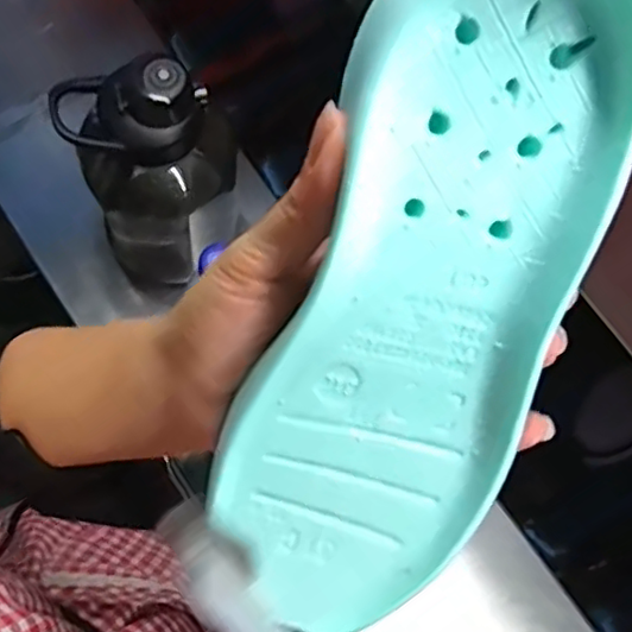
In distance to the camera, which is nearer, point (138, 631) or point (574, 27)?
point (574, 27)

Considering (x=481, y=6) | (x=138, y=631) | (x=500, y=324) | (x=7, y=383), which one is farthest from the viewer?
(x=138, y=631)

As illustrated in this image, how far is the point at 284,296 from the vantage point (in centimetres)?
21.0

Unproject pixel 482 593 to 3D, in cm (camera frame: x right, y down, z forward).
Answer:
(14.9, 24.7, 62.0)

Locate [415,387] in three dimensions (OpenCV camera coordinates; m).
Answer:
(0.031, 0.023, 0.223)

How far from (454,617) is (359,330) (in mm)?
495

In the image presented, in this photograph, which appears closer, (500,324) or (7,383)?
(500,324)

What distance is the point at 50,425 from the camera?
262mm

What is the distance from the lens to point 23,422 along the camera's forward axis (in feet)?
0.867

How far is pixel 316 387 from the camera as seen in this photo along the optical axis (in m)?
0.223

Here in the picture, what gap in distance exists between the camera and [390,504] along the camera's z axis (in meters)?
0.235

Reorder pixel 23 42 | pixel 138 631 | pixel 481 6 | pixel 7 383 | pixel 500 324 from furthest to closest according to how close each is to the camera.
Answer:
pixel 23 42 → pixel 138 631 → pixel 7 383 → pixel 500 324 → pixel 481 6

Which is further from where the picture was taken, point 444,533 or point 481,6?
point 444,533

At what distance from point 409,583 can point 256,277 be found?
0.113 metres

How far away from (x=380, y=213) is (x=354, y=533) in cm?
10.8

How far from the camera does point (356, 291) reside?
0.687 ft

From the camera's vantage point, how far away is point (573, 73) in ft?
0.629

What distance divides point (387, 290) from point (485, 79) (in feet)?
0.194

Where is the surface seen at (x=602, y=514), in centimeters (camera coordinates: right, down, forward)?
(28.5, 20.0, 71.2)

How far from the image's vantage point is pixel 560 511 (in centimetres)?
72.2

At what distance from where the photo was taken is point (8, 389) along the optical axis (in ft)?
0.860

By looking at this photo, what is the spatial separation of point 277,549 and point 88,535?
299mm

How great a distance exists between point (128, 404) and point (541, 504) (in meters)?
0.583
